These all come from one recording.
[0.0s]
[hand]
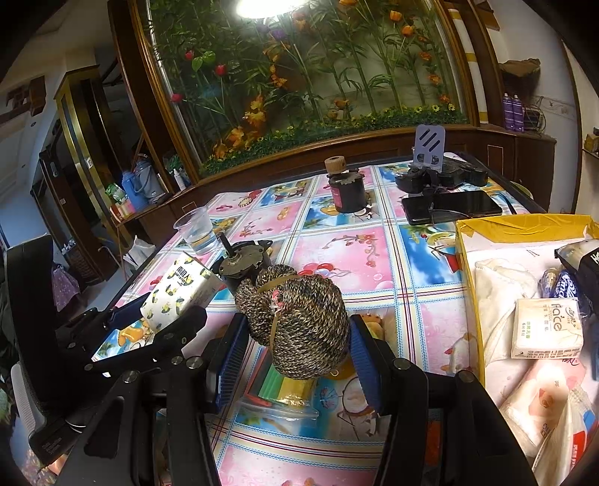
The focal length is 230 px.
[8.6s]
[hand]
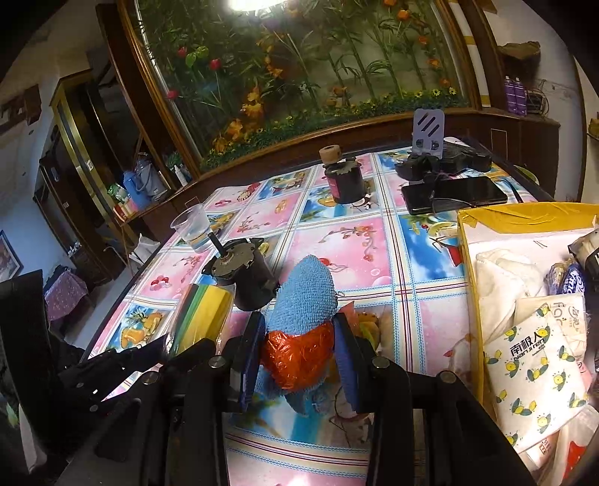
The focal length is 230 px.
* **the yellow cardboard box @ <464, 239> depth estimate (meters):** 0.16
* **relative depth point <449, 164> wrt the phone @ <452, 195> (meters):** 0.05
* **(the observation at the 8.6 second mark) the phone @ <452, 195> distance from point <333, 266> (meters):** 0.20
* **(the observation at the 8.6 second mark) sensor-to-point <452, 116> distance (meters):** 0.83
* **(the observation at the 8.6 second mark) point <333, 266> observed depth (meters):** 0.26
